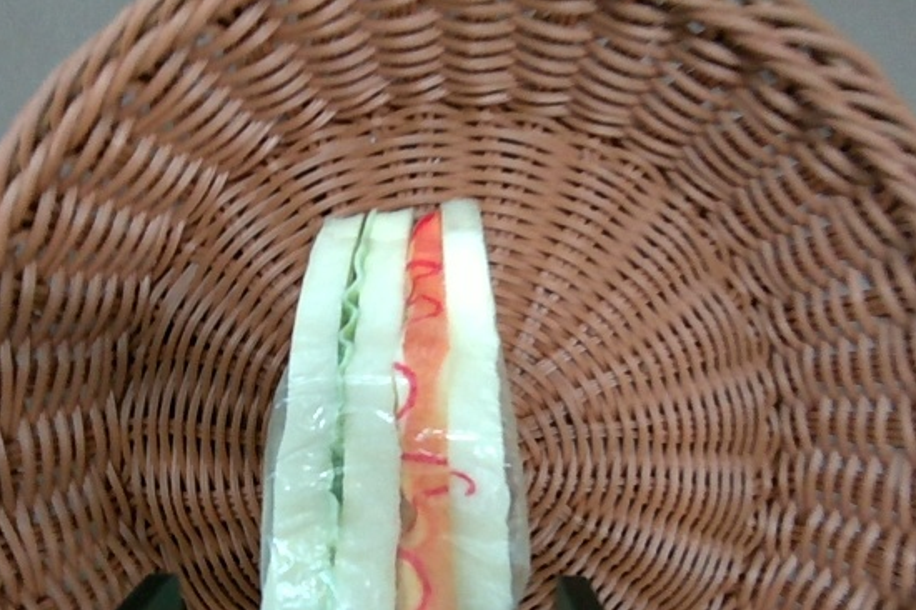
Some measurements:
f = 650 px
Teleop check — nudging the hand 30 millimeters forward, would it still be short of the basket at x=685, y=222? yes
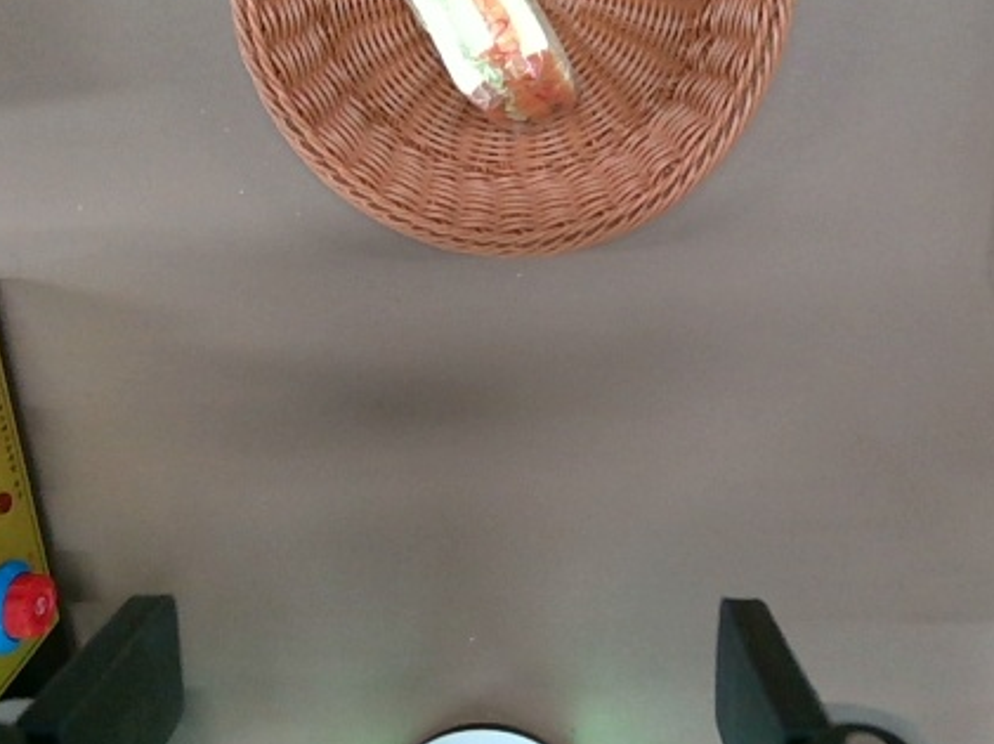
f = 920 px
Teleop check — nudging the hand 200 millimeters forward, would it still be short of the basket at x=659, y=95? yes
